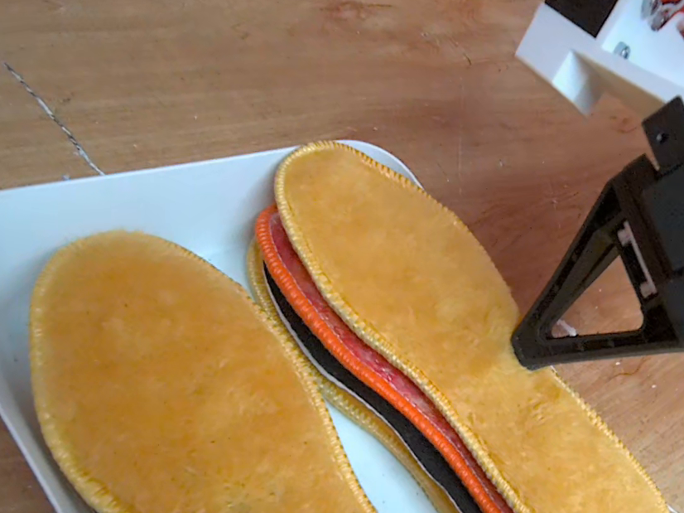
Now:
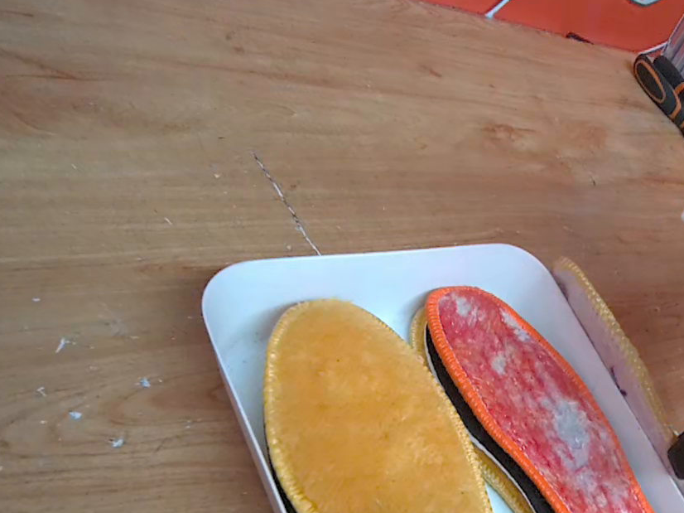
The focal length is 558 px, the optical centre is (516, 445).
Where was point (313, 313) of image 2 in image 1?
[89, 251]
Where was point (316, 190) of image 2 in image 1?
[101, 100]
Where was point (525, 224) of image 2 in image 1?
[384, 118]
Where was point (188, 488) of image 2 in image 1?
out of view
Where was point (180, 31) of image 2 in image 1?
out of view
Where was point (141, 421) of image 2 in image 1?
out of view
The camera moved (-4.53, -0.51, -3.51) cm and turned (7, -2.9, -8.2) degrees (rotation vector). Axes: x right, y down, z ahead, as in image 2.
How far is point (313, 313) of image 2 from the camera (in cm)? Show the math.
In image 1: (89, 251)
Lens distortion: small, but non-square pixels can throw off triangulation
Estimated depth ≈ 24.7 cm
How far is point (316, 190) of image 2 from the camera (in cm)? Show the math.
In image 1: (101, 100)
Lens distortion: small, but non-square pixels can throw off triangulation
Estimated depth ≈ 32.8 cm
